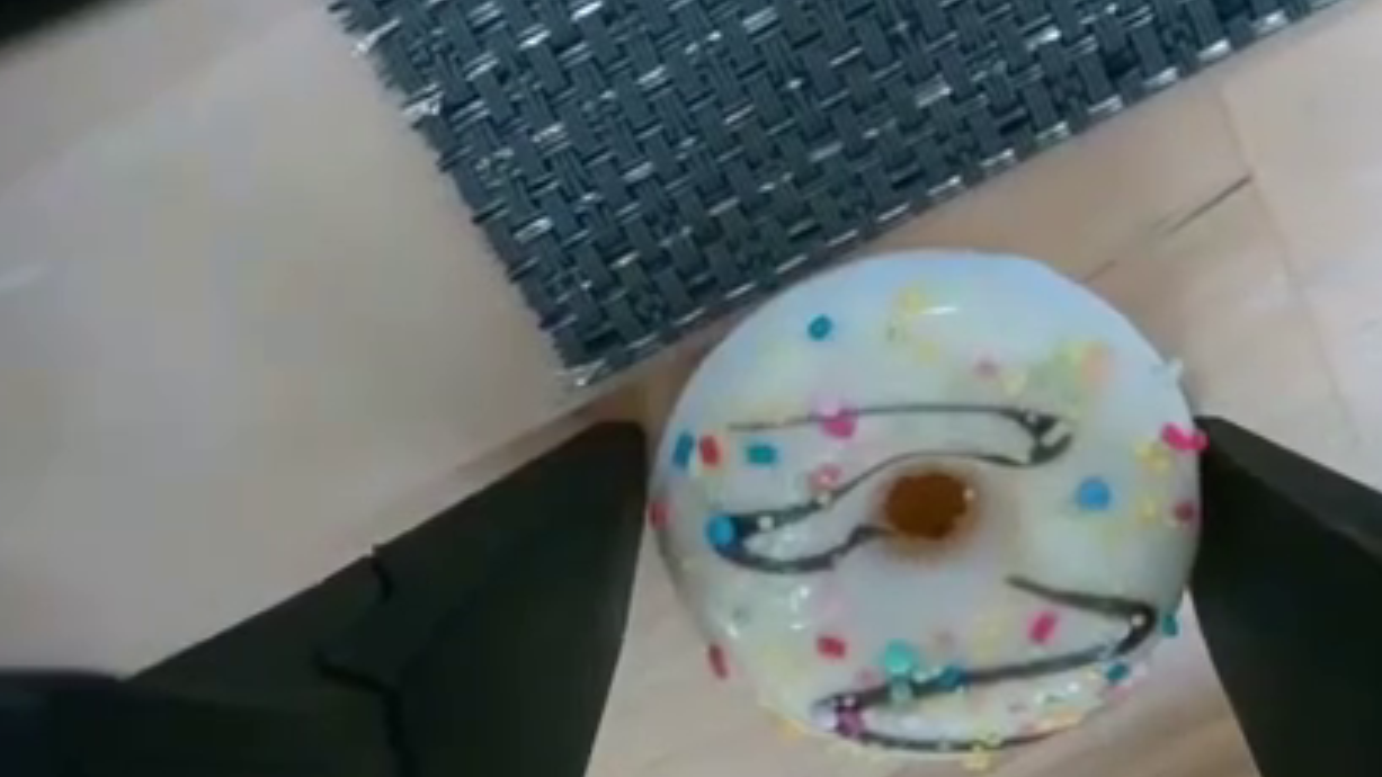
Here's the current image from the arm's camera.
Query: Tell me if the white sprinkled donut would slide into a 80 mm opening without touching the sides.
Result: yes
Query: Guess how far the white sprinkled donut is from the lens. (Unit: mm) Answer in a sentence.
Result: Along the camera's viewing axis, the white sprinkled donut is 91 mm out.
